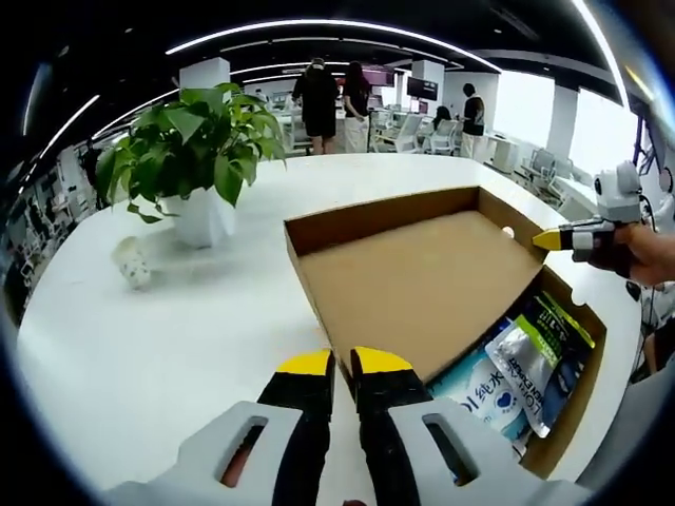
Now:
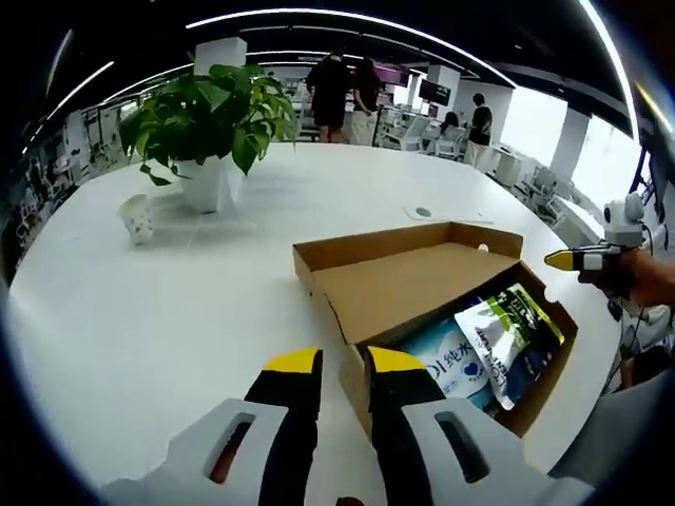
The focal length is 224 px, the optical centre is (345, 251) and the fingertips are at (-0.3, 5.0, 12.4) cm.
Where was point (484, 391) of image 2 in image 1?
[518, 421]
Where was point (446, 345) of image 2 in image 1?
[477, 378]
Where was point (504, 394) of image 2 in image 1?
[540, 422]
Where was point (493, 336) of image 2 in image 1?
[525, 362]
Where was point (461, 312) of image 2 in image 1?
[491, 341]
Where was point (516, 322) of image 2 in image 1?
[547, 337]
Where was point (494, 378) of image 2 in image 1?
[528, 407]
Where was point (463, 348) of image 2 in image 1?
[495, 378]
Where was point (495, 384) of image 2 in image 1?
[530, 413]
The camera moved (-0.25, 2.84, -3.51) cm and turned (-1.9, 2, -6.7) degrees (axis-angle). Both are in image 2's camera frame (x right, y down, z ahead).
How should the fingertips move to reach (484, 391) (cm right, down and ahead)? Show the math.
Same point in image 1: (518, 421)
Lens distortion: too large to triangulate
Depth ≈ 15.6 cm
Right of the camera ≈ 13.8 cm
Down from the camera ≈ 13.8 cm
From the fingertips = (right, down, depth) − fingertips = (13.8, 13.8, 15.6) − (-0.3, 5.0, 12.4) = (14.1, 8.8, 3.2) cm
Between the fingers? no
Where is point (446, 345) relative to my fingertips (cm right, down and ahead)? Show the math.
Same point in image 1: (477, 378)
Lens distortion: too large to triangulate
Depth ≈ 19.8 cm
Right of the camera ≈ 10.4 cm
Down from the camera ≈ 9.6 cm
From the fingertips = (right, down, depth) − fingertips = (10.4, 9.6, 19.8) − (-0.3, 5.0, 12.4) = (10.7, 4.6, 7.4) cm
Between the fingers? no
